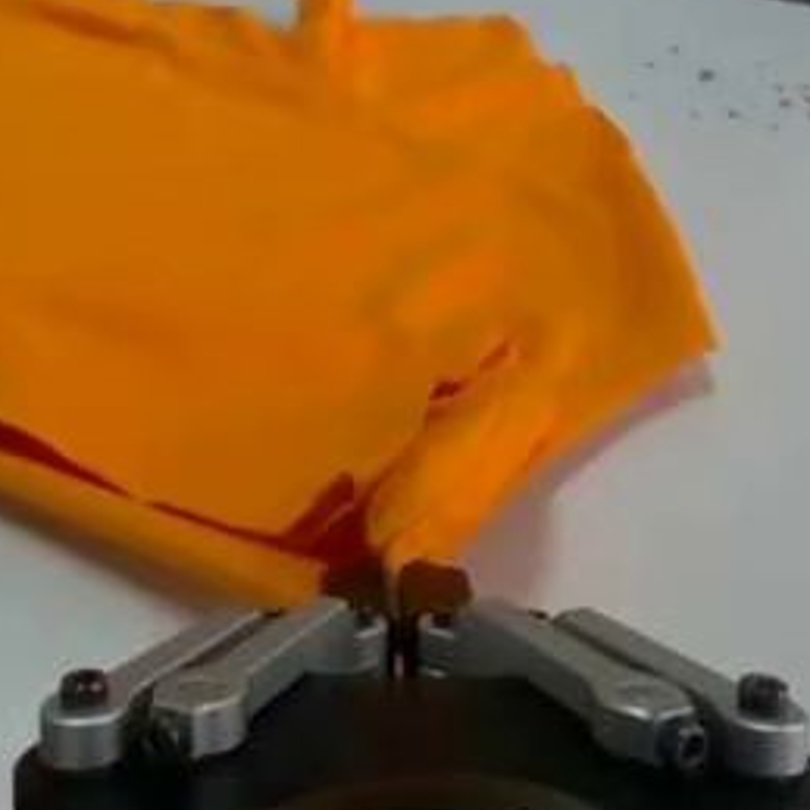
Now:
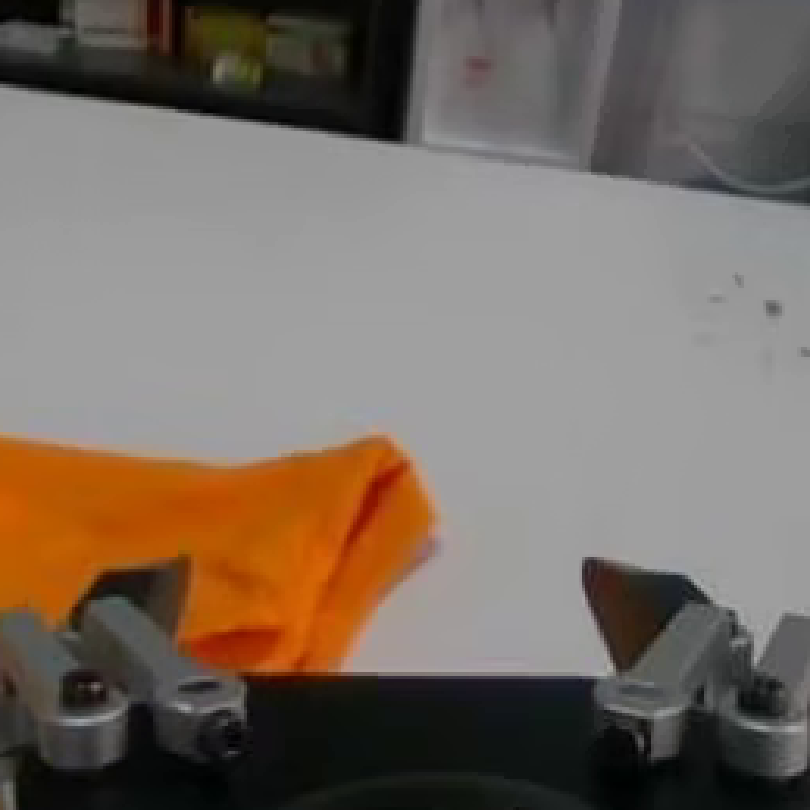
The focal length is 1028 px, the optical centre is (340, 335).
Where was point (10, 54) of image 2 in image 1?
out of view
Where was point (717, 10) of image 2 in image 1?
out of view
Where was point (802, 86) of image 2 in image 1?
out of view
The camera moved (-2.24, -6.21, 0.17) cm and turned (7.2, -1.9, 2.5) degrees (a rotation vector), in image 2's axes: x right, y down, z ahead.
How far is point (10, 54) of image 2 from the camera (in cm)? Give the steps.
Match in image 1: out of view, so can't triangulate
Depth by eye ≈ 184.8 cm
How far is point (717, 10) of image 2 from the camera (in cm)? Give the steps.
Match in image 1: out of view, so can't triangulate
Depth by eye ≈ 183.1 cm
